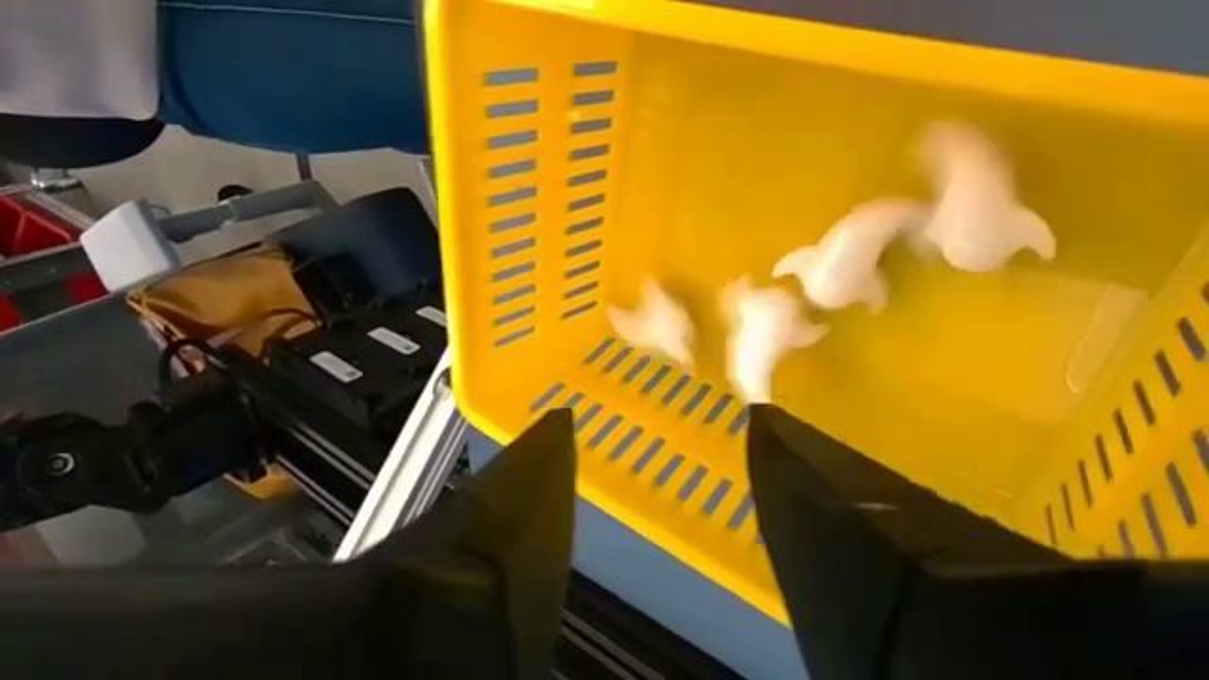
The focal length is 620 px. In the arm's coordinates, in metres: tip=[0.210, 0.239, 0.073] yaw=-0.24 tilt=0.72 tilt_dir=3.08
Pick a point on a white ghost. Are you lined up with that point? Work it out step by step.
White ghost: pixel (767, 335)
Spot straight below the gripper: (816, 321)
Offset right in the picture ≈ -0.009 m
Offset up in the picture ≈ -0.003 m
Picture right, in the arm's axes = (cos(yaw), sin(yaw)) = (cos(-0.24), sin(-0.24)) = (0.971, -0.238)
Picture up, in the arm's axes = (-sin(yaw), cos(yaw)) = (0.238, 0.971)
Move = offset right * picture right + offset up * picture up = -0.009 * (0.971, -0.238) + (-0.003) * (0.238, 0.971) = (-0.009, -0.001) m
Goal = tip + move = (0.210, 0.239) + (-0.009, -0.001) = (0.201, 0.238) m
Distance to move = sqrt((-0.009)^2 + (-0.001)^2) = 0.009 m
Lined up (within 0.02 m)? 0.009 < 0.02, so yes
